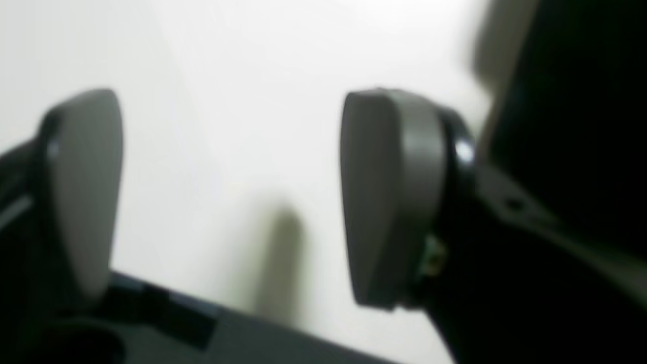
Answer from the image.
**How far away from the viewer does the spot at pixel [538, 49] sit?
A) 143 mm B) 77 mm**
A

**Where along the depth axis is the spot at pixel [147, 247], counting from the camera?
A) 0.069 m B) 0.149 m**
B

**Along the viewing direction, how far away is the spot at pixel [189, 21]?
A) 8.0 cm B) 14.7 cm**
B

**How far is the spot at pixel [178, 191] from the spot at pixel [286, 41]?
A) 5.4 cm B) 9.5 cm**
A

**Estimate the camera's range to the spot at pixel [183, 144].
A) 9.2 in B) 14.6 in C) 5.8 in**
C

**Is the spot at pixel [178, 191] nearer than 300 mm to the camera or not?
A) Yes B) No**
A

